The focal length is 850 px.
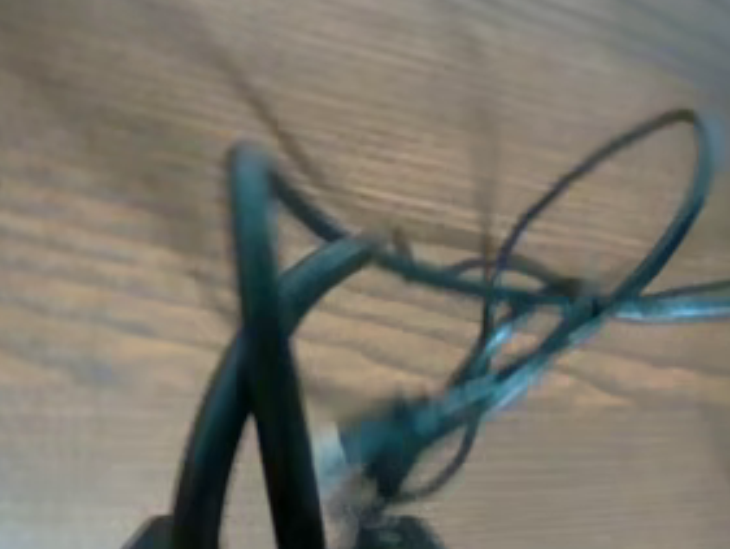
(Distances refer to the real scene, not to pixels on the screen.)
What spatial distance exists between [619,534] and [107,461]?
261 millimetres

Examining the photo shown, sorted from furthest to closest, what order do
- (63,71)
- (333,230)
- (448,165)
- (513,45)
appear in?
(513,45) → (448,165) → (333,230) → (63,71)

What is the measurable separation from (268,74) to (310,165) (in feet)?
0.14

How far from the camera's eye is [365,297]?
370 millimetres

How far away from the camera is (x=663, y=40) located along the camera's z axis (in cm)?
50.9

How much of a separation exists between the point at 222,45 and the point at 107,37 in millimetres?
49

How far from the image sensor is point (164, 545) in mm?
84

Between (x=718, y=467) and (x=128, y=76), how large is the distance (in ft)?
1.21

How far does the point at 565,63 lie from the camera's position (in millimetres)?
461

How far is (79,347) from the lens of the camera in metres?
0.30

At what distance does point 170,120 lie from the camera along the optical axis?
33.2 centimetres

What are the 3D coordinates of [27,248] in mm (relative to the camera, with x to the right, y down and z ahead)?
(-122, -9, 295)

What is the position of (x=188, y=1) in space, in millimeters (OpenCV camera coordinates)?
(-74, -114, 345)

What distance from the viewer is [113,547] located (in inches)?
11.66

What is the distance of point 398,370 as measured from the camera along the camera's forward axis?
374 millimetres

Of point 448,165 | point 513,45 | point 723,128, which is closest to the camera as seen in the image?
point 448,165

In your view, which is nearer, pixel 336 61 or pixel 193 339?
pixel 193 339

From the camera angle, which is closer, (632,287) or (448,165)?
(448,165)

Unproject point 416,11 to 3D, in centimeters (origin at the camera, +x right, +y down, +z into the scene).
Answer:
(2.4, -12.7, 41.0)

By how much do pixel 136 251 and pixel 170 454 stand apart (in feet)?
0.26

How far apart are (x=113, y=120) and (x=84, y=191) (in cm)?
3.1

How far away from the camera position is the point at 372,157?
1.259 ft
